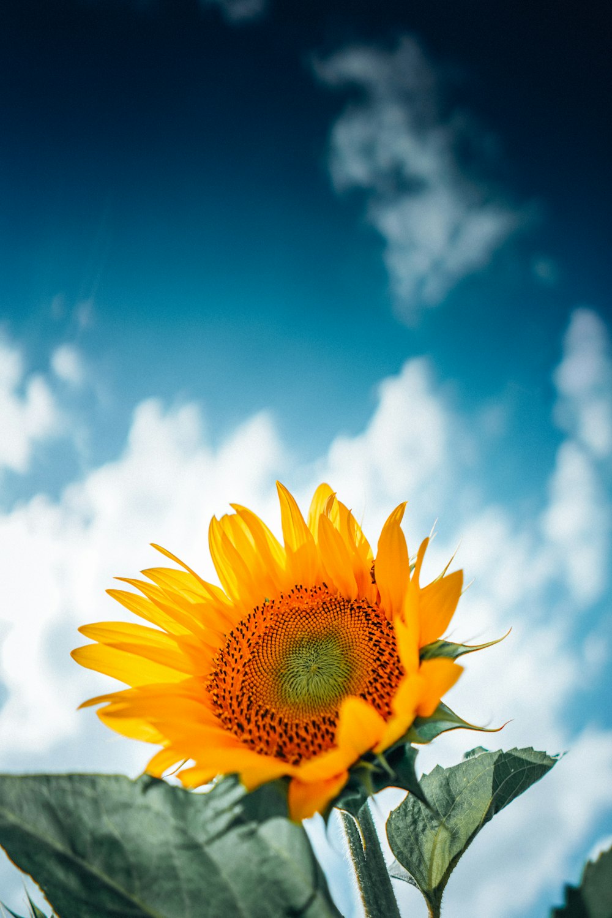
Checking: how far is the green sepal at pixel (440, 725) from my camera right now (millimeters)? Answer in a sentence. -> From the viewpoint of this photo, the green sepal at pixel (440, 725) is 420mm away.
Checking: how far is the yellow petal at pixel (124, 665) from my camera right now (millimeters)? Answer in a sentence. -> From the viewpoint of this photo, the yellow petal at pixel (124, 665) is 492mm away.
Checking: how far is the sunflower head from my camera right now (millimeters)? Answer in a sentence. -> From the viewpoint of this photo, the sunflower head is 511mm away.
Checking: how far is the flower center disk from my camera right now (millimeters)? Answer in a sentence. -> From the viewpoint of this photo, the flower center disk is 503mm away.
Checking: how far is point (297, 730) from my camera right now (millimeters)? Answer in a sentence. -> From the viewpoint of this photo, point (297, 730) is 464mm away.
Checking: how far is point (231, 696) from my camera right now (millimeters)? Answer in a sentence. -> From the viewpoint of this photo, point (231, 696) is 494mm away.
